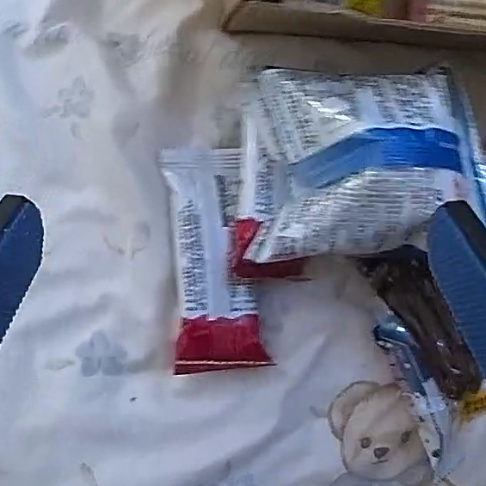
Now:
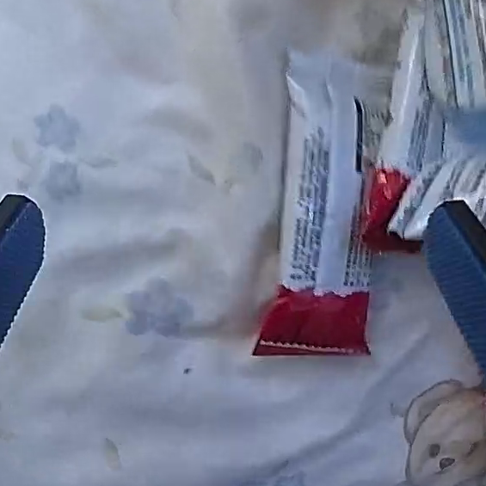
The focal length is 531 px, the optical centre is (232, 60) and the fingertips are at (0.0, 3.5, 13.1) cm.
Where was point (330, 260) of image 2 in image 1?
[216, 293]
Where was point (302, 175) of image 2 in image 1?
[182, 236]
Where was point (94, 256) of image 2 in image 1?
[48, 322]
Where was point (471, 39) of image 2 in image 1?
[286, 110]
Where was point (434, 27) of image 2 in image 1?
[260, 109]
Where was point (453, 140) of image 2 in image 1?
[296, 187]
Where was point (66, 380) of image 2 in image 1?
[41, 419]
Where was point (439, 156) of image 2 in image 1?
[287, 200]
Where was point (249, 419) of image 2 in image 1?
[191, 432]
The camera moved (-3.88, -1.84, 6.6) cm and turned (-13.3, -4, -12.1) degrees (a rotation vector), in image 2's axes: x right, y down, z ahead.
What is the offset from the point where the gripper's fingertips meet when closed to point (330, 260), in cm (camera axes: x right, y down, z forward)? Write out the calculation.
In image 1: (216, 293)
Lens distortion: too large to triangulate
Depth by eye ≈ 16.1 cm
Right of the camera ≈ 3.2 cm
Down from the camera ≈ 6.5 cm
From the fingertips = (right, down, depth) - fingertips = (3.2, 6.5, 16.1) - (0.0, 3.5, 13.1) = (3.2, 3.0, 3.0) cm
Would the fingertips close on that exact spot? no
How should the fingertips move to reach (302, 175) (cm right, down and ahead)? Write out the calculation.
In image 1: (182, 236)
Lens distortion: small
With the camera's turn undone = (182, 236) rotated by (13.3, 4, 12.1) degrees = (199, 97)
Shift in x = 199 - 302 = -103 px
Pixels from centre = 199 - 232 = -33 px
Depth = (focal length · move right - pixels from centre · move ahead) / shift = (531 · (-3.88) - (-33) · 6.6) / (-103) = (-2060.28 - (-217.8)) / (-103) = -1842.48 / (-103) = 17.9 cm
Right of the camera = (x - centre x) · depth / focal length = (302 - 232) · 17.9 / 531 = 2.4 cm
Down from the camera = (y - centre y) · depth / focal length = (175 - 60) · 17.9 / 531 = 3.9 cm
From the fingertips = (right, down, depth) - fingertips = (2.4, 3.9, 17.9) - (0.0, 3.5, 13.1) = (2.4, 0.4, 4.8) cm
Would the fingertips close on that exact spot? no
